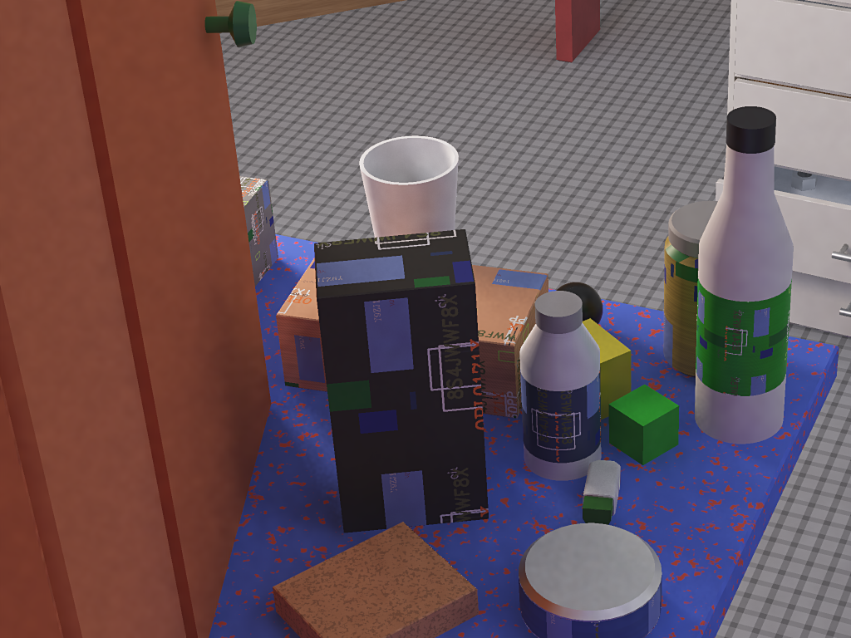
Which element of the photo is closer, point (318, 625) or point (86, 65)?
point (86, 65)

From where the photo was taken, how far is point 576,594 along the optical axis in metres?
1.051

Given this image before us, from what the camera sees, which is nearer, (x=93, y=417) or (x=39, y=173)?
(x=39, y=173)

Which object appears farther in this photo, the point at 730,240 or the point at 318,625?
the point at 730,240

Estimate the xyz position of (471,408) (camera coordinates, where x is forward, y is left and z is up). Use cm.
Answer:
(111.4, -2.8, -5.5)

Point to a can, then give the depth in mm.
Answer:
[590, 584], 1058 mm

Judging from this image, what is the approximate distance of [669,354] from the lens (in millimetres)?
1278

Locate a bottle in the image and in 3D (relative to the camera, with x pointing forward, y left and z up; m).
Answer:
[560,390], at (1.151, -0.086, -0.046)

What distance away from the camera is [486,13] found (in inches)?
155.15

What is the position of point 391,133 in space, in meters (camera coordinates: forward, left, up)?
(3.513, 0.066, 0.362)

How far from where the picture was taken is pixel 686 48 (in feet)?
12.262

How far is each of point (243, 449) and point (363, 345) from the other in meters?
0.151

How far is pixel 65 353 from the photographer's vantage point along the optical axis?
0.724 metres

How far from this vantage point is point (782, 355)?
3.890ft

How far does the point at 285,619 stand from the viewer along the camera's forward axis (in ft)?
3.594

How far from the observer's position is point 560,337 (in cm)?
114.2

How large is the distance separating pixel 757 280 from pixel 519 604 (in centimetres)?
25.4

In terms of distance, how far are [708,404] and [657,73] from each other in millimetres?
2522

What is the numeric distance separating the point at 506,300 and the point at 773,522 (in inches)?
52.96
